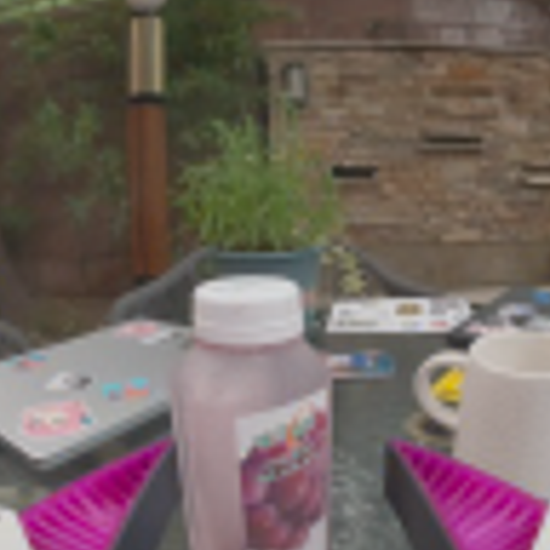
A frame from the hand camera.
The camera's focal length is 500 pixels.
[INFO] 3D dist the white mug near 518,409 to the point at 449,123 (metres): 3.40
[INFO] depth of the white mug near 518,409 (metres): 0.27
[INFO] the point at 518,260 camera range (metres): 3.51
